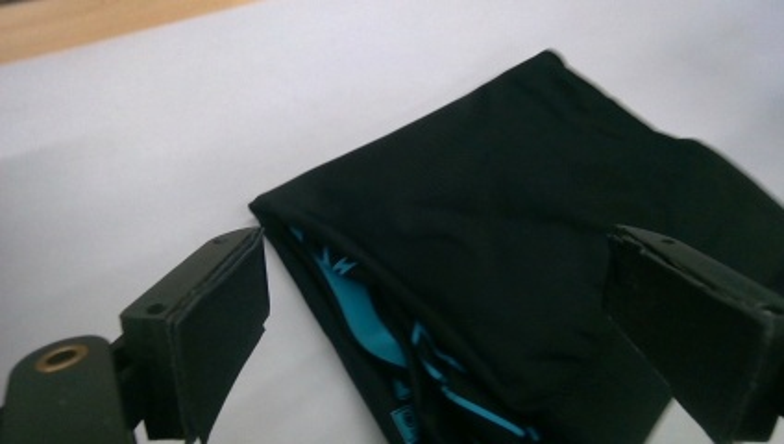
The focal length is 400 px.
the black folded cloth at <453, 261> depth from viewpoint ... 157 mm
